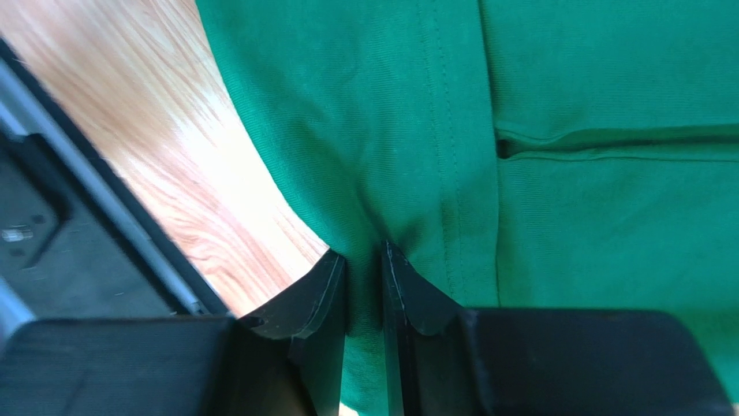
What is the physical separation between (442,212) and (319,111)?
0.195 feet

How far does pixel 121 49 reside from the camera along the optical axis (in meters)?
0.180

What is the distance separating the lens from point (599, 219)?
5.16 inches

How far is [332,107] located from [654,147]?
4.31 inches

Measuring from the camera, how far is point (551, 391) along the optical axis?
0.097 feet

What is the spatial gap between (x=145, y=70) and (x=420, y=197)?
0.482ft

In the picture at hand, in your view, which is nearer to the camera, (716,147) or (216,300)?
(716,147)

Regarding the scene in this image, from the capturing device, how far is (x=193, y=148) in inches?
7.25

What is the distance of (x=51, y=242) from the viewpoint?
236 mm

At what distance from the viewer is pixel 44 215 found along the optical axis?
0.224m

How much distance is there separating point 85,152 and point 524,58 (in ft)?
0.778

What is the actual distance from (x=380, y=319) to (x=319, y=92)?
0.086m

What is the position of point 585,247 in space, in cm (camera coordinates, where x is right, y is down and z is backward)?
(8.1, 1.5, -13.5)

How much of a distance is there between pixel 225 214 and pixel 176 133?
4.7 cm

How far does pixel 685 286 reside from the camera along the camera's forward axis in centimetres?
13.1

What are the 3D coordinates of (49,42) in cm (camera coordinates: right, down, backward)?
(-16.5, -8.6, -19.3)

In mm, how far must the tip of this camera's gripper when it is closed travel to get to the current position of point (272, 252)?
61

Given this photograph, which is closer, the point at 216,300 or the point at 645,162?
the point at 645,162

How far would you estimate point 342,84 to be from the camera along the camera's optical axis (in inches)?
5.31

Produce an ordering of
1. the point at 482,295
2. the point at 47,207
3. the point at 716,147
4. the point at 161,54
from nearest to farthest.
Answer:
the point at 716,147 < the point at 482,295 < the point at 161,54 < the point at 47,207

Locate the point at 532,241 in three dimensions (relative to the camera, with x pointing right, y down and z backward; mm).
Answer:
(63, 13, -139)

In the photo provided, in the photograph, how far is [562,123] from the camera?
124 millimetres

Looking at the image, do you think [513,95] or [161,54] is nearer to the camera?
[513,95]

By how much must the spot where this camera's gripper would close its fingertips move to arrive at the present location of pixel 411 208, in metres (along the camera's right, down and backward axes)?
(0.019, -0.017, 0.007)

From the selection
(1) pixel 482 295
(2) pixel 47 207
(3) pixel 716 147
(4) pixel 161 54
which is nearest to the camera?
(3) pixel 716 147

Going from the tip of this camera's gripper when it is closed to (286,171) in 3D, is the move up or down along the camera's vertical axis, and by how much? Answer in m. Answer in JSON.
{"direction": "up", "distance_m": 0.030}

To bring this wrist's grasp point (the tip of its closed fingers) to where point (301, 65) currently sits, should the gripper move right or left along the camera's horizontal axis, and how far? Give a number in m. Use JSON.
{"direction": "left", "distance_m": 0.022}
